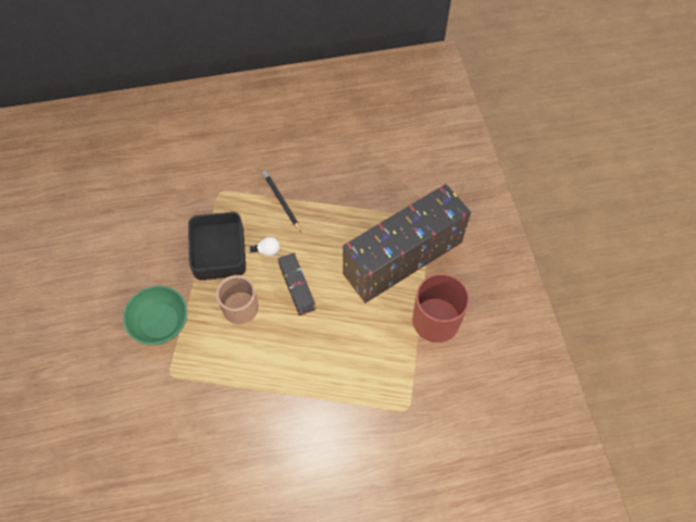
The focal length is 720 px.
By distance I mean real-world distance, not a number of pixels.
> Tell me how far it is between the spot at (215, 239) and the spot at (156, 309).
14 centimetres
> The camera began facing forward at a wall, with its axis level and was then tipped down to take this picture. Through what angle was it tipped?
63°
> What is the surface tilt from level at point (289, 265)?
0°
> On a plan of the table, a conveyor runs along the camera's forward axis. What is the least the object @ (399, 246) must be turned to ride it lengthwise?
55°
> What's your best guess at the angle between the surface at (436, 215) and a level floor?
0°
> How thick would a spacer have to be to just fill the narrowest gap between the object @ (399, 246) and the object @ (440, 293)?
4 centimetres
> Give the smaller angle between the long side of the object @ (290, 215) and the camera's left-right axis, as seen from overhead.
61°
